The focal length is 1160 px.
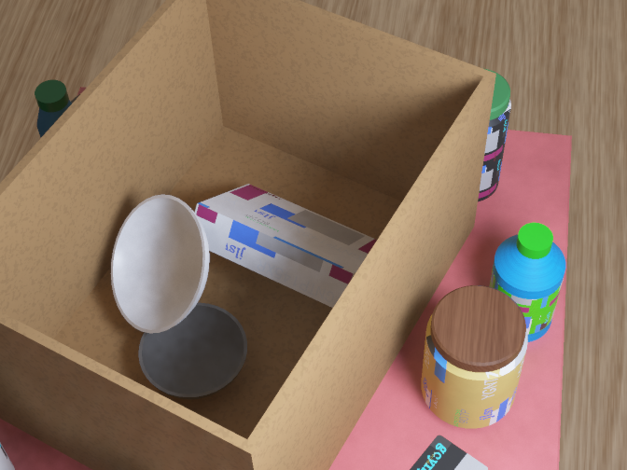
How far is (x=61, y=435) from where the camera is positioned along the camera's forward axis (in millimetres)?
989

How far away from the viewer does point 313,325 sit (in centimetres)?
109.6

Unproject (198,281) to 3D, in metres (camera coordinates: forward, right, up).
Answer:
(1.050, -0.104, -0.042)

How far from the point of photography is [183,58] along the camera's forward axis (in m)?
1.105

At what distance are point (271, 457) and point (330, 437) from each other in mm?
145

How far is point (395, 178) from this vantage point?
45.54 inches

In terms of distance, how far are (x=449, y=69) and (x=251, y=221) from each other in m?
0.227

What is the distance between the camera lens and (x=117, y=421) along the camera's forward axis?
2.893 feet

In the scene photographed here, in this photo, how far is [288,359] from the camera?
3.530 feet

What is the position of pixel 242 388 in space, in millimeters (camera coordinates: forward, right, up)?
(1059, -65, -140)

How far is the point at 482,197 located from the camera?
1.170 metres

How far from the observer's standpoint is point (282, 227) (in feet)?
3.525

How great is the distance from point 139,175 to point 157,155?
0.100 ft

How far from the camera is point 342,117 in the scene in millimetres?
1126

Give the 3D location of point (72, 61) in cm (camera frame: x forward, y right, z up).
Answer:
(232.8, -48.5, 35.0)

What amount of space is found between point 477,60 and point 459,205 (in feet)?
4.234

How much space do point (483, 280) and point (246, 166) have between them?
10.87 inches

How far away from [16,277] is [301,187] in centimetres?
32.7
